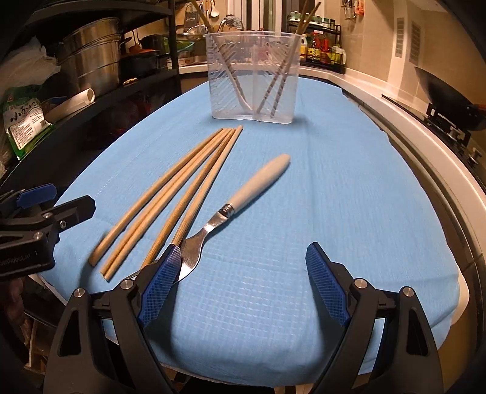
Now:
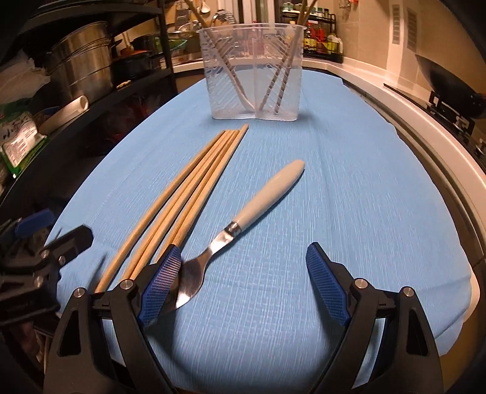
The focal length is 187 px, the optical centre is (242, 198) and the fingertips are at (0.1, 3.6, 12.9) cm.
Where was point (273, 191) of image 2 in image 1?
[261, 180]
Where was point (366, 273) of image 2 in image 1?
[345, 260]
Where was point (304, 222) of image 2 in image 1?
[288, 208]
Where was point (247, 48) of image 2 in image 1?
[251, 55]
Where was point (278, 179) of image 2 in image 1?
[266, 170]
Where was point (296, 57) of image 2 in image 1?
[294, 65]
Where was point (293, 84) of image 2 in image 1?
[289, 89]
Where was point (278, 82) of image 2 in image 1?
[275, 87]
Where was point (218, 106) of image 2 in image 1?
[218, 107]
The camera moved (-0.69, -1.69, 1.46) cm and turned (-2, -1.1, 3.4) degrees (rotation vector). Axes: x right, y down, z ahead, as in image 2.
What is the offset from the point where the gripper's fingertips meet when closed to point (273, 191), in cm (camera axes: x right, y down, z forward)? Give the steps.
Match in image 1: (261, 180)
Lens distortion: small
With the camera's turn undone = (261, 180) rotated by (2, 1.1, -3.4) degrees = (263, 172)
Disparity in y = 172 - 191 = -19 px
Pixels from centre = 172 - 198 = -26 px
Depth = (focal length * move down - pixels from centre * move ahead) / disparity = (187 * (-1.69) - (-26) * 1.46) / (-19) = (-316.03 - (-37.96)) / (-19) = -278.07 / (-19) = 14.6 cm
Right of the camera = (x - centre x) * depth / focal length = (273 - 242) * 14.6 / 187 = 2.4 cm
Down from the camera = (y - centre y) * depth / focal length = (191 - 198) * 14.6 / 187 = -0.5 cm
Offset = (right, down, depth) - fingertips = (2.4, -0.5, 14.6) - (0.1, 3.6, 12.9) = (2.3, -4.1, 1.7) cm
If I closed now, would that point be between the fingertips? no
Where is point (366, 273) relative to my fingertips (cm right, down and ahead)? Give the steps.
Match in image 1: (345, 260)
Lens distortion: too large to triangulate
Depth by eye ~ 10.2 cm
Right of the camera ~ 8.7 cm
Down from the camera ~ 5.3 cm
Offset = (right, down, depth) - fingertips = (8.7, 5.3, 10.2) - (0.1, 3.6, 12.9) = (8.6, 1.7, -2.7) cm
If I closed now, would that point be between the fingertips? no
